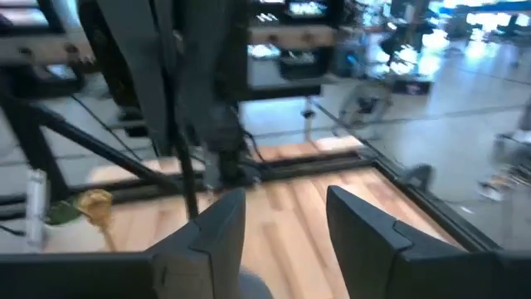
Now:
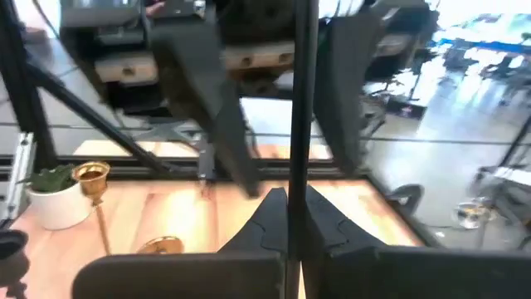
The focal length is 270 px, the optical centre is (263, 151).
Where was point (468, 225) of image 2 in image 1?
[497, 197]
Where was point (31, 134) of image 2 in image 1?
[43, 172]
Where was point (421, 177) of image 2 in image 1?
[438, 154]
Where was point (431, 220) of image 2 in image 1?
[456, 196]
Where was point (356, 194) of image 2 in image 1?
[364, 183]
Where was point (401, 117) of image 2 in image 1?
[409, 95]
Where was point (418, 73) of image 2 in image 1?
[421, 47]
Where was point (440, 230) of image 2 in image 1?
[465, 206]
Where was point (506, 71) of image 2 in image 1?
[514, 29]
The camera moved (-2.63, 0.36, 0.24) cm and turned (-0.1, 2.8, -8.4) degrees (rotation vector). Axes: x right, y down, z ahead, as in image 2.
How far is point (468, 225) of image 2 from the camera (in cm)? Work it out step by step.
In image 1: (497, 197)
Lens distortion: small
Corrected for the turn = (497, 197) rotated by (0.1, -2.8, 8.4) degrees = (466, 226)
Parallax in x = 466 - 468 = -2 px, too small to triangulate
Depth ~ 192.4 cm
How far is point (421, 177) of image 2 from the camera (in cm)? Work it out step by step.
In image 1: (438, 154)
Lens distortion: small
Corrected for the turn = (438, 154) rotated by (0.1, -2.8, 8.4) degrees = (418, 177)
Parallax in x = 418 - 421 = -3 px, too small to triangulate
Depth ~ 248.4 cm
